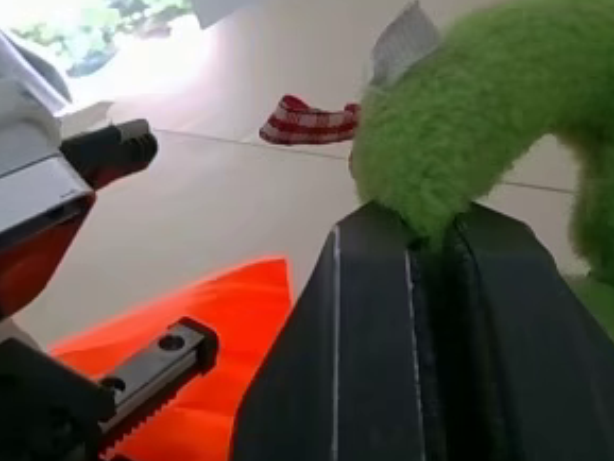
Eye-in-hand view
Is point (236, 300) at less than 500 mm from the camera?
yep
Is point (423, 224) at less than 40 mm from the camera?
nope
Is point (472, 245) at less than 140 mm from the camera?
yep
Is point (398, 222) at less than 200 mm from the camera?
yep
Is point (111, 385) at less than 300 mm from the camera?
yep
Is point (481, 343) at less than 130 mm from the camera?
yep
